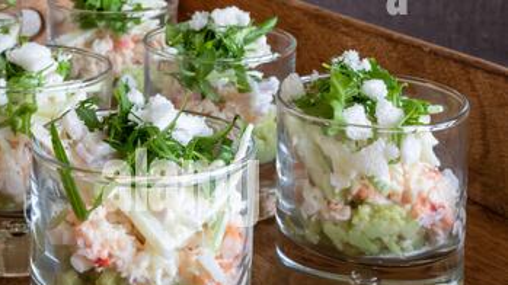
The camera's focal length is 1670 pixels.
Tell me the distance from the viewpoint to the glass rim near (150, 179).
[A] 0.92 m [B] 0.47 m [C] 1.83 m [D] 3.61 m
B

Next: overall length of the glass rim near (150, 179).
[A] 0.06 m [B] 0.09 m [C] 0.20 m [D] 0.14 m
A

